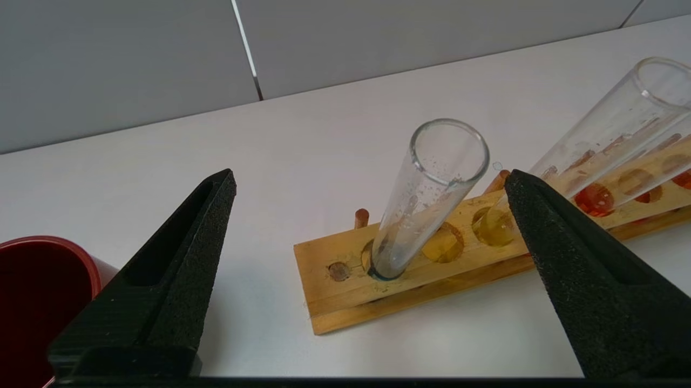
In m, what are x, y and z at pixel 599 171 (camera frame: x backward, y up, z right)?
(-0.118, 0.007, 0.088)

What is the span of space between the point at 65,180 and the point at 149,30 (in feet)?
0.505

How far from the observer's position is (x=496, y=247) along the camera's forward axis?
0.588 ft

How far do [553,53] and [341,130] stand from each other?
255 mm

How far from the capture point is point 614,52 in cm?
38.0

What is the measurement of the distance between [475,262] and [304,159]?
0.179 m

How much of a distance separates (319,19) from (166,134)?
6.89 inches

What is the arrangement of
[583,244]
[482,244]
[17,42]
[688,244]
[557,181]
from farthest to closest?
[688,244] > [17,42] > [482,244] > [557,181] > [583,244]

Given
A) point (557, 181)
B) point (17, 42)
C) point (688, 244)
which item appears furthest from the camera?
point (688, 244)

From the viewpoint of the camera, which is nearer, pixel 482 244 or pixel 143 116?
pixel 482 244

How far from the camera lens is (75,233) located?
0.904ft

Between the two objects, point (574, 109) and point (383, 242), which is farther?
point (574, 109)

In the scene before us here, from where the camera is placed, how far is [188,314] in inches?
3.29

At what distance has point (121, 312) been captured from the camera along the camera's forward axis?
6.8 cm

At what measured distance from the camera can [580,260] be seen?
0.270ft

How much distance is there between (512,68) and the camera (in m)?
0.367

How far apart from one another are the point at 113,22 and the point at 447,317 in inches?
12.29

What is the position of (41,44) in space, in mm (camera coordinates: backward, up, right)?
(-239, 102, -208)

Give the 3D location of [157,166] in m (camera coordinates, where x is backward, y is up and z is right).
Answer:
(-0.306, 0.022, -0.163)

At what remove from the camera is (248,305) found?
0.817 ft

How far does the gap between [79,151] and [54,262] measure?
6.54 inches

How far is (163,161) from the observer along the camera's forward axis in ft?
1.012

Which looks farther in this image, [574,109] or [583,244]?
[574,109]
